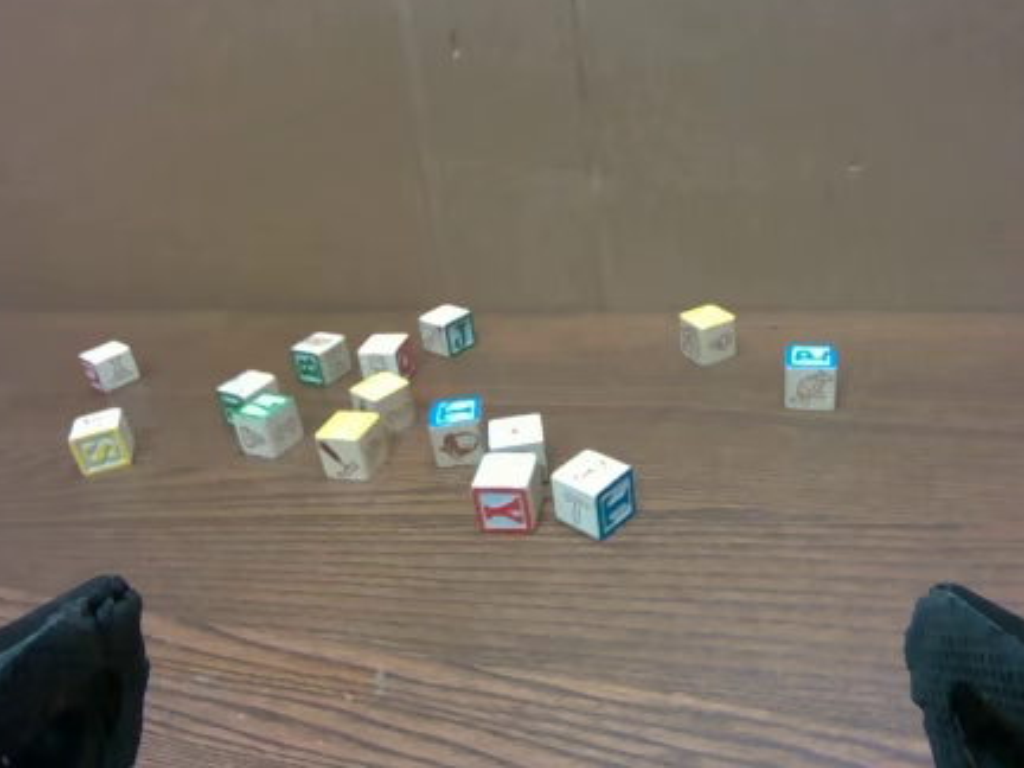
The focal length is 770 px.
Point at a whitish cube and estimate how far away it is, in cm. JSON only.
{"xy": [100, 432], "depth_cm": 50.3}
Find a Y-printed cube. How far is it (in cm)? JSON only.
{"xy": [593, 480], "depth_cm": 38.4}
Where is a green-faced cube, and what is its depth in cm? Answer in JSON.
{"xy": [446, 325], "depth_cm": 59.7}
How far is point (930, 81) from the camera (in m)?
0.513
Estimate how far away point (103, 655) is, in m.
0.083
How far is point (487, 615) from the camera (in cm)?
35.2
